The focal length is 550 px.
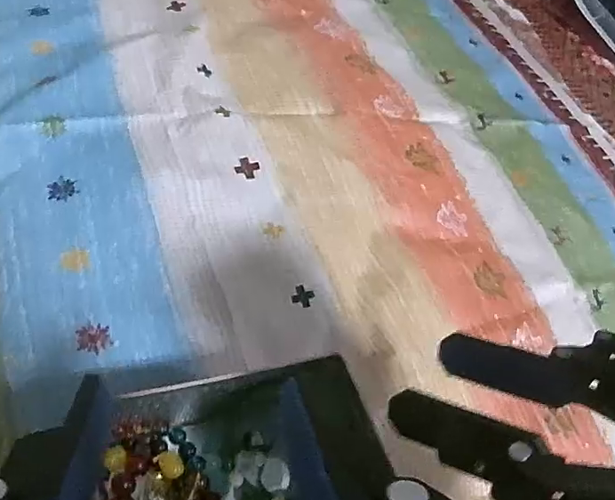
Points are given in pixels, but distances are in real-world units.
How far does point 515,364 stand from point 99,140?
328 millimetres

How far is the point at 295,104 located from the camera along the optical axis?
490 millimetres

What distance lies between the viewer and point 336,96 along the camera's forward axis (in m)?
0.520

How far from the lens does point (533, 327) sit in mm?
449

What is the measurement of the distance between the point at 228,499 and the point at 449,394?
0.587 feet

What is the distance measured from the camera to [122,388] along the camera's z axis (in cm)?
29.1

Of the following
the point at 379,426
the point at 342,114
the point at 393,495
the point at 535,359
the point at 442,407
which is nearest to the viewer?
the point at 393,495

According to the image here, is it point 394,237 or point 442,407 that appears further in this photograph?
point 394,237

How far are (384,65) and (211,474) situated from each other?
1.588 feet

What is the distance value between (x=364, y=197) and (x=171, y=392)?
261mm

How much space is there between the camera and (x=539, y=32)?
0.926 meters

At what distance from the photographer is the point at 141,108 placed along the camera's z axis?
0.416 metres

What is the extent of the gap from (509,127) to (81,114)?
0.499 meters

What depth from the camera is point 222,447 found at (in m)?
0.288

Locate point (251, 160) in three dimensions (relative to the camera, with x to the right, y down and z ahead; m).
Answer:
(-0.043, -0.071, 0.428)

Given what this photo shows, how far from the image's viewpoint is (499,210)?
528 millimetres

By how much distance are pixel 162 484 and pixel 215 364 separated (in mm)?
85

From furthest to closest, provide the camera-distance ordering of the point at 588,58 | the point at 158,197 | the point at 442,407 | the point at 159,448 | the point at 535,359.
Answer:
the point at 588,58
the point at 158,197
the point at 159,448
the point at 535,359
the point at 442,407

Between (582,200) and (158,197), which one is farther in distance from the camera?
(582,200)

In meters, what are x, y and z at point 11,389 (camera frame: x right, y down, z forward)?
(-0.159, 0.077, 0.260)

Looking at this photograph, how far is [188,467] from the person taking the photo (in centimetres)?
26.8

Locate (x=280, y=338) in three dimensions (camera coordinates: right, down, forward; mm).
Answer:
(-17, 57, 350)

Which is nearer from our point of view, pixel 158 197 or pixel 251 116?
pixel 158 197
